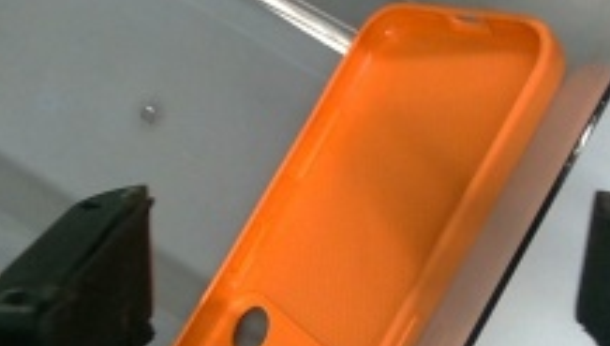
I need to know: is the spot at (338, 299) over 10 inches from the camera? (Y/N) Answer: N.
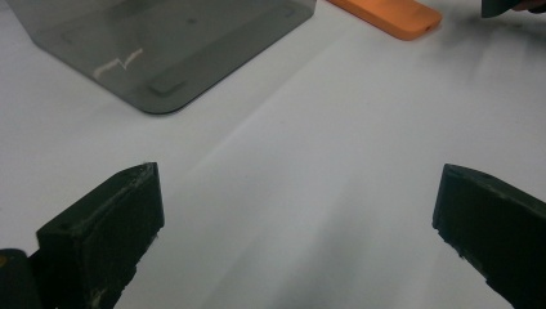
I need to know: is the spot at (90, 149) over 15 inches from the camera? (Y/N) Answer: N.
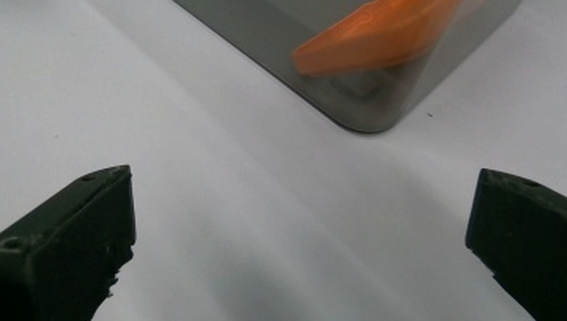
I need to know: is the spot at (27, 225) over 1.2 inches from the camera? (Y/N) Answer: Y.
